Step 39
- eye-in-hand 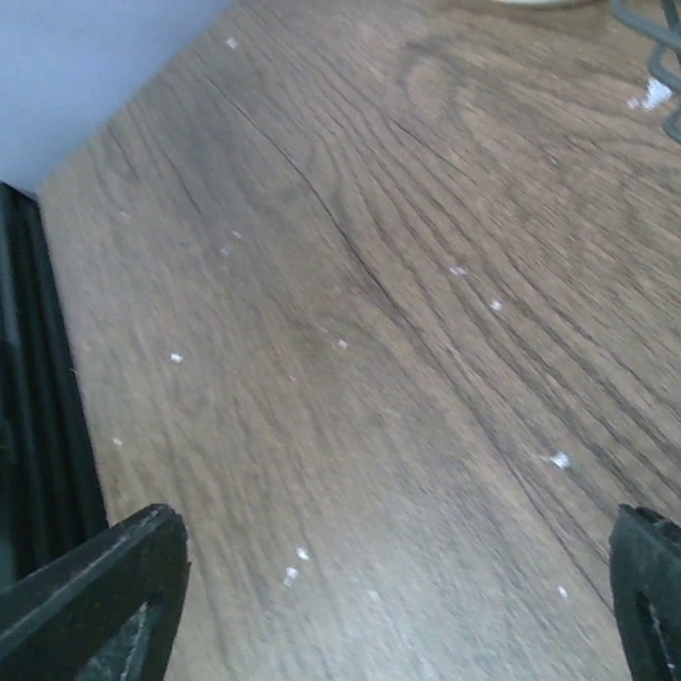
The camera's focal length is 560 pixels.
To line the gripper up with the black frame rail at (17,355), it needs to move 25.9 cm to the left.
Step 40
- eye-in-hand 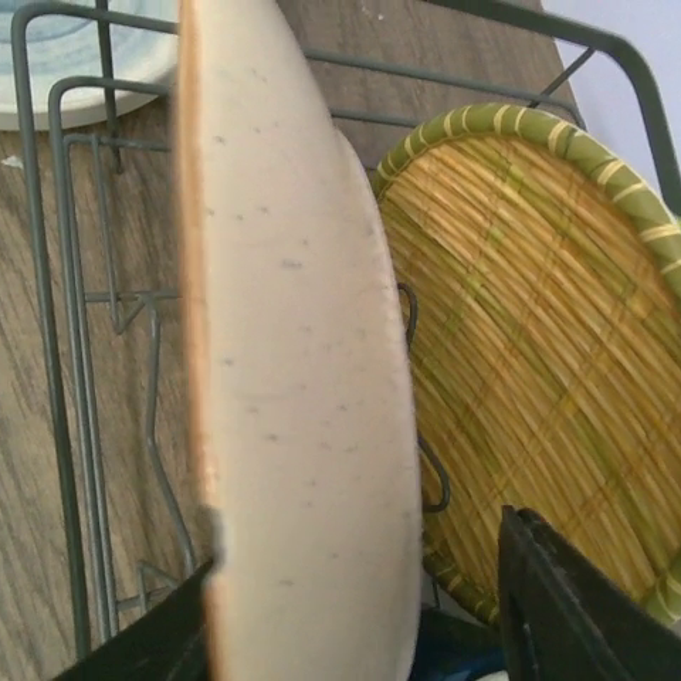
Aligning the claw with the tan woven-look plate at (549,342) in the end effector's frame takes 4.5 cm to the right and 0.1 cm up.
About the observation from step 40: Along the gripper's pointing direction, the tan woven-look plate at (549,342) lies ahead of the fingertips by 7.8 cm.
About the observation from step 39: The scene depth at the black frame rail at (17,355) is 37.4 cm.
